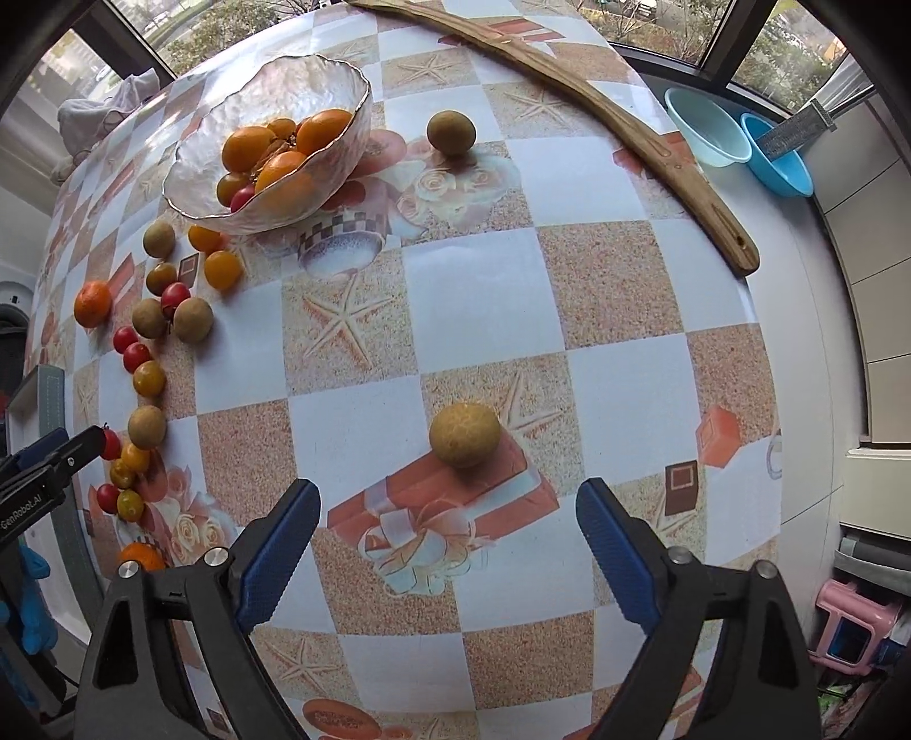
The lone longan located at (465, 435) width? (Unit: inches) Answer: 1.1 inches
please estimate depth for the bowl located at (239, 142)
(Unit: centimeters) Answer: 14.1 centimeters
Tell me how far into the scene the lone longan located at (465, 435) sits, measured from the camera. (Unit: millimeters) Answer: 128 millimeters
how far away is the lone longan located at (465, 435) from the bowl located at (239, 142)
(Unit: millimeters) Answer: 209 millimeters
